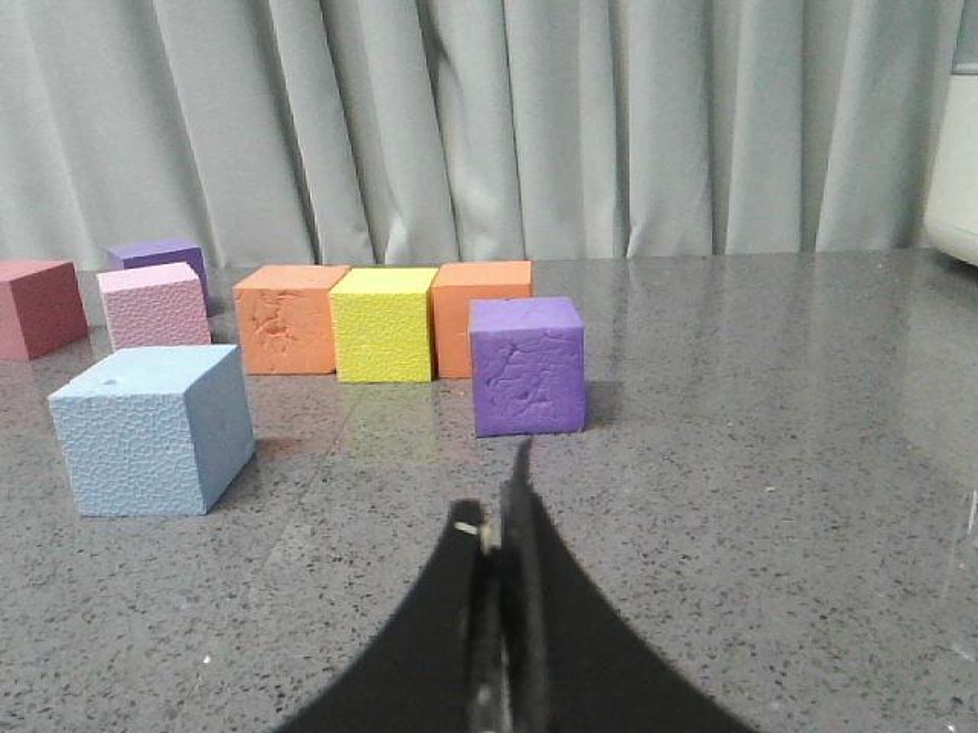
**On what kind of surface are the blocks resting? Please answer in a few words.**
A shiny, speckled stone-like surface

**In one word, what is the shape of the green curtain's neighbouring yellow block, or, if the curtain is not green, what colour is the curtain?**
Grey

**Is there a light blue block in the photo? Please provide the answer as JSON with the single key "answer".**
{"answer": "yes"}

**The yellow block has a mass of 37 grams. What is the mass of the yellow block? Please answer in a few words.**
37 grams

**Is the purple cube at x=527, y=365 less than 200 mm from the gripper's fingertips? True or false?**
false

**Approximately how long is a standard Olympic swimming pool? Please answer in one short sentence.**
A standard Olympic swimming pool is 50 metres long.

